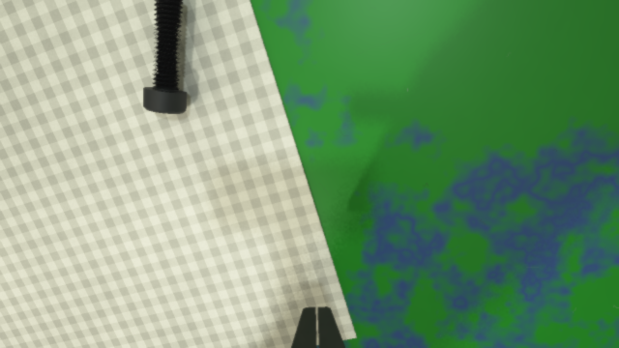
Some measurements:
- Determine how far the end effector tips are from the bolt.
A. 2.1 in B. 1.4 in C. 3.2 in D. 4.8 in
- D. 4.8 in
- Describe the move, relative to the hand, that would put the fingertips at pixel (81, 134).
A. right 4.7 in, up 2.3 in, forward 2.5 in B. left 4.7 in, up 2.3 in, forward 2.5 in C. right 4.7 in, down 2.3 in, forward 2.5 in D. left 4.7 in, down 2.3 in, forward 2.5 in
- B. left 4.7 in, up 2.3 in, forward 2.5 in
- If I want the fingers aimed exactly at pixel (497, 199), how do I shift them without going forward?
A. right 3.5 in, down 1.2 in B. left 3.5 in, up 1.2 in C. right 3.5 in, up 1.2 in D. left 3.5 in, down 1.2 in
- C. right 3.5 in, up 1.2 in
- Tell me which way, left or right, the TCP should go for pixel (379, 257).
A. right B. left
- A. right
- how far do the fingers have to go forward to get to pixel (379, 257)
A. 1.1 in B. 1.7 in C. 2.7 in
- B. 1.7 in
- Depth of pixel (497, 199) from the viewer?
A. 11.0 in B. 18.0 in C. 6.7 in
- C. 6.7 in
